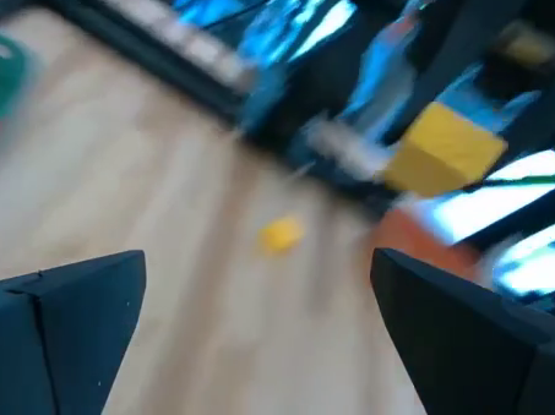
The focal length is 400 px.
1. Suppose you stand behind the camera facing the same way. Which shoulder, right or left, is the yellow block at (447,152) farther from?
left
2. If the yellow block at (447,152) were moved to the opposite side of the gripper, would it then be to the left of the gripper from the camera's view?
yes
